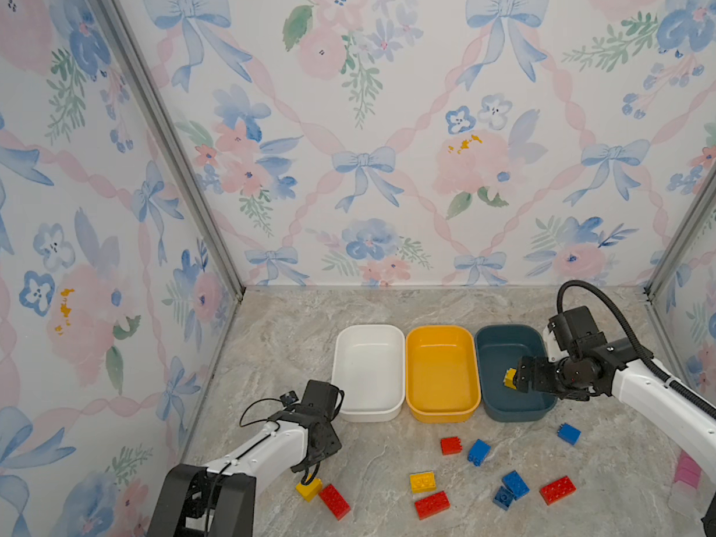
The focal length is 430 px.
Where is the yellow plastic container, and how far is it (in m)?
(443, 366), 1.064 m
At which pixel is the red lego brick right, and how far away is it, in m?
(564, 487), 0.862 m
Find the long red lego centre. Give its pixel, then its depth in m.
(426, 508), 0.839 m
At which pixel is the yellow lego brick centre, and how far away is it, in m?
(422, 482), 0.882 m
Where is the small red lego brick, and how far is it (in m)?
(450, 446), 0.937 m
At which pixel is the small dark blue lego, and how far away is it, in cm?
(504, 498), 85.1 cm
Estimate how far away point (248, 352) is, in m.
1.097
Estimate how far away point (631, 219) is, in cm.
109.3
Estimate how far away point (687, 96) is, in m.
0.870
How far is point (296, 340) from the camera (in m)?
1.119
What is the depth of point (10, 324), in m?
0.554
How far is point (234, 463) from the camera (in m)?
0.499
